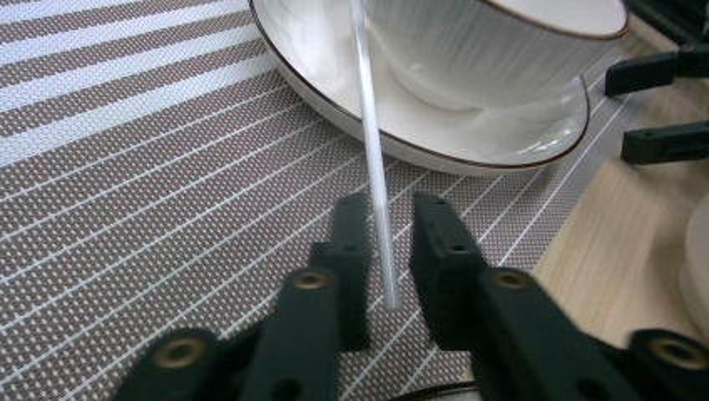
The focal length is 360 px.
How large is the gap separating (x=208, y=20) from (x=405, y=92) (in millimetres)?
107

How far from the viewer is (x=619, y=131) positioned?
24.8cm

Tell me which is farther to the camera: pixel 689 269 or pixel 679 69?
pixel 679 69

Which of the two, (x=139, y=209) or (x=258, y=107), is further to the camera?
(x=258, y=107)

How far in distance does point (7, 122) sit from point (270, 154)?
90 millimetres

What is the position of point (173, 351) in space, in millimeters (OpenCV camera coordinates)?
(-28, 23, 54)

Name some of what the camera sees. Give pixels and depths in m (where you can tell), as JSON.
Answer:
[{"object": "ribbed bowl", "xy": [492, 42], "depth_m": 0.124}, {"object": "striped placemat", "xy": [126, 167], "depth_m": 0.129}, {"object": "saucer plate", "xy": [351, 107]}, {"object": "thin white chopstick", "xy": [373, 167]}]

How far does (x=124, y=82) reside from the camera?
0.15 meters

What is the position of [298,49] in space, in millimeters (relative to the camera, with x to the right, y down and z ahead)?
(-28, -75, 179)

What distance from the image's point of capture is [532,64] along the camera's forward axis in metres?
0.13

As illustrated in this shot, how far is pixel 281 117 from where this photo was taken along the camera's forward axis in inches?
6.45

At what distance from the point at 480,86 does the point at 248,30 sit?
0.12 metres

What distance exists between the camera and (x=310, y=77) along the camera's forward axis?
172 millimetres

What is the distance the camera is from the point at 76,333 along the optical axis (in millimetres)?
100

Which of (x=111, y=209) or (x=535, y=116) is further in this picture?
(x=535, y=116)

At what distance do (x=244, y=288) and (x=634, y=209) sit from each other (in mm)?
215

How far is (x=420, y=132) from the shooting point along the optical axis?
0.575 feet

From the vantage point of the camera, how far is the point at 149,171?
132 mm
